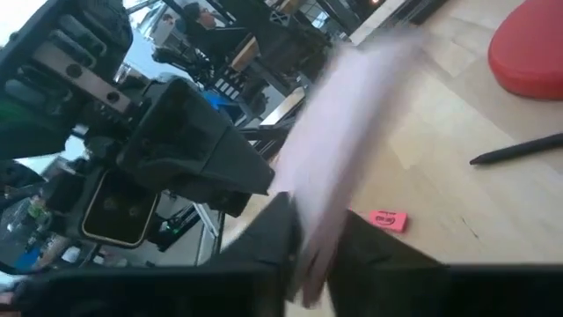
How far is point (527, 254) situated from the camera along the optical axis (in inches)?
7.88

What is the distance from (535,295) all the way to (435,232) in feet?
0.82

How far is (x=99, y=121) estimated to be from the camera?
0.15 meters

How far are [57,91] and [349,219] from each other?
14.7cm

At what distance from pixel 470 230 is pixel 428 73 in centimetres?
23.0

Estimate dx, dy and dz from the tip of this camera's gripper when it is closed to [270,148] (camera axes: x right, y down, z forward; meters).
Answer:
(-0.031, -0.037, 0.490)

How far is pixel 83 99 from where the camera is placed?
5.77 inches

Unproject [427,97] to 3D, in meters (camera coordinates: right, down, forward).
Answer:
(0.186, -0.076, 0.361)

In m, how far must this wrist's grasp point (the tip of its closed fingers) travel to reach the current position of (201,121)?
0.08

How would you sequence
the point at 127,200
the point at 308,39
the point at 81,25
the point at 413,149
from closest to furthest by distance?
the point at 81,25, the point at 127,200, the point at 413,149, the point at 308,39

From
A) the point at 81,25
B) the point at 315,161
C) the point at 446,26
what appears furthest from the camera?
the point at 446,26

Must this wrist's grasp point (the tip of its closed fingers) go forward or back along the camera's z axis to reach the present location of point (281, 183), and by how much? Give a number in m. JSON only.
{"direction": "forward", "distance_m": 0.024}

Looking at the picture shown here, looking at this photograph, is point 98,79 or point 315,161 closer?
point 315,161

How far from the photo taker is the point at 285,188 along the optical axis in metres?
0.12

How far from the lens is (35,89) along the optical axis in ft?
0.43

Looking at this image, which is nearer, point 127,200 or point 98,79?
point 98,79

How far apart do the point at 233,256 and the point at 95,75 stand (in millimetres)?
130

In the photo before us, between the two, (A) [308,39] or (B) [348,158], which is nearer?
(B) [348,158]

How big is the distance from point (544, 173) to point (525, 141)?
0.04 metres

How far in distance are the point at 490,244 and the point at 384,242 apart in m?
0.21

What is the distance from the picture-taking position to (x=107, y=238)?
0.532 ft

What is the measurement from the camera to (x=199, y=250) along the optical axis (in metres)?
0.62

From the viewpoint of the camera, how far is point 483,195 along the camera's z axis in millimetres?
243

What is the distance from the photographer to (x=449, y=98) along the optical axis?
331 mm

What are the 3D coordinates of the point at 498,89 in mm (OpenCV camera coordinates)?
(223, -69, 289)

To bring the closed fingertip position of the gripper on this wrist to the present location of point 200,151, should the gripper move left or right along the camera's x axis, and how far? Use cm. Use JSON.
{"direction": "left", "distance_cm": 5.4}

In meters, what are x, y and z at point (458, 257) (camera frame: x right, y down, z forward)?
(0.146, 0.082, 0.232)
